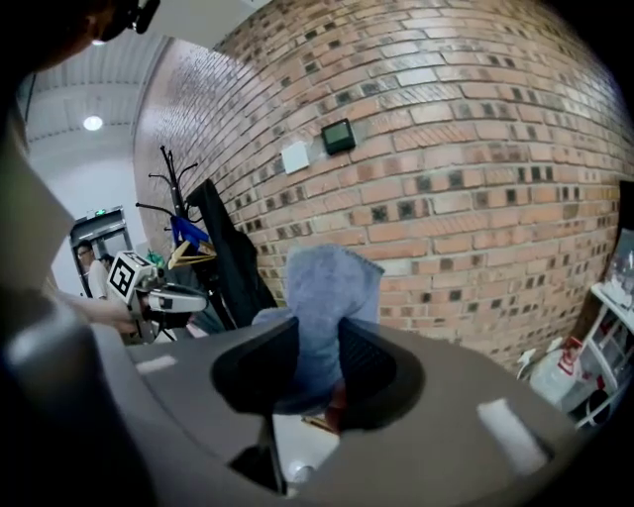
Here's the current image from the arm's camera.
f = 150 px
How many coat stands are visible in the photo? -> One coat stand
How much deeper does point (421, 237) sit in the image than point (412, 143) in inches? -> roughly 2.9 inches
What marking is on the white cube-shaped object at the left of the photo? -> A black-and-white square fiducial marker
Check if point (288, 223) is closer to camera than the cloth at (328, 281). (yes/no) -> no
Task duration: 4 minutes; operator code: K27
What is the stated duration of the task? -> The stated duration of the task is 4 minutes.
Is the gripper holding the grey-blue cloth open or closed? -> The gripper is closed on the cloth.
